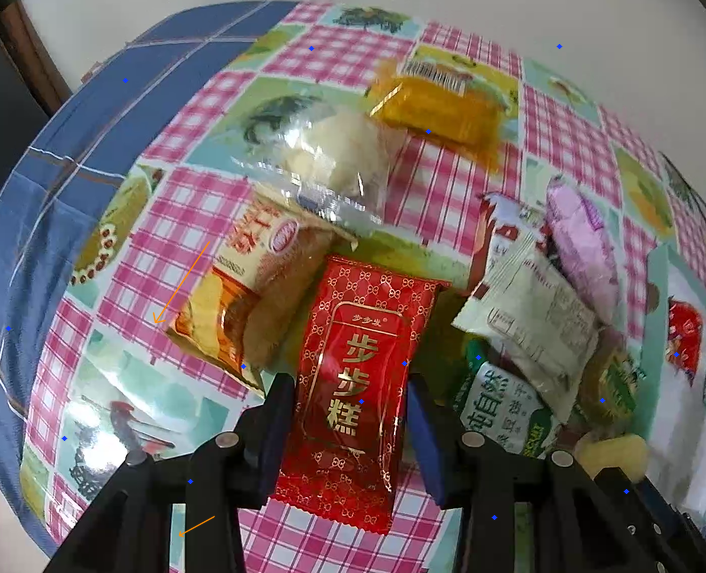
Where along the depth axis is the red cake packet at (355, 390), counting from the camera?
112 millimetres
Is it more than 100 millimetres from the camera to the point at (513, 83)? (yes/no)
yes
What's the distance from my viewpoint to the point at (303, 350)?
121 millimetres
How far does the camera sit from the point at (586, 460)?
122 millimetres
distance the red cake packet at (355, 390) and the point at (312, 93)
231 millimetres
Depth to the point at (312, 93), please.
222 millimetres
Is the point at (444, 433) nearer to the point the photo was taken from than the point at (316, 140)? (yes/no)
yes
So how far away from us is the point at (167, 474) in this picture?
60 millimetres
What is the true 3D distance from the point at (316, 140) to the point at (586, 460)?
234 millimetres
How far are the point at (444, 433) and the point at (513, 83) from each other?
341 millimetres
